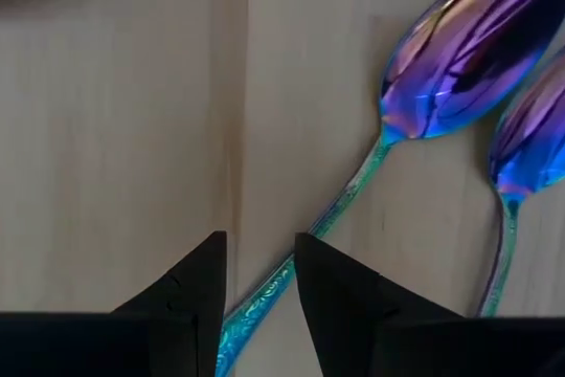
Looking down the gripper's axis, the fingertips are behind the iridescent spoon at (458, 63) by 2 centimeters.
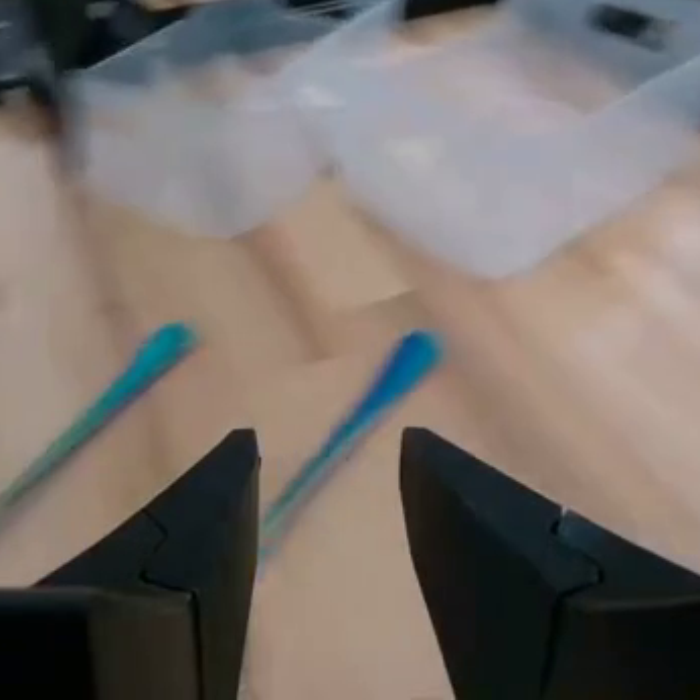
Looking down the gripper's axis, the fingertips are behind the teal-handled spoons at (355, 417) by 15 centimeters.
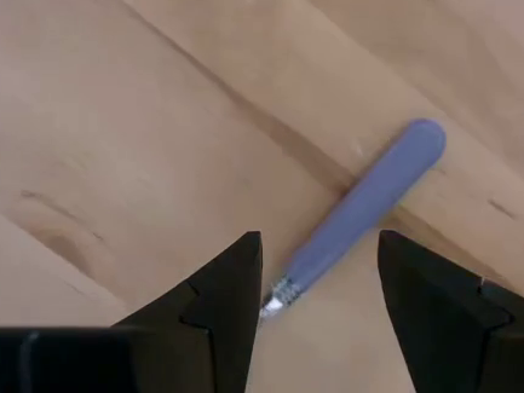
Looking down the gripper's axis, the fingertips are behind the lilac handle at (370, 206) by 6 centimeters.
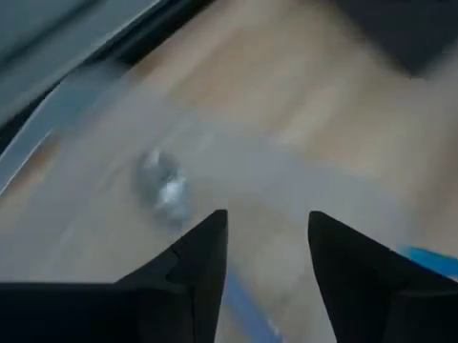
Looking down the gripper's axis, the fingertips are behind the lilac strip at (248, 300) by 6 centimeters.
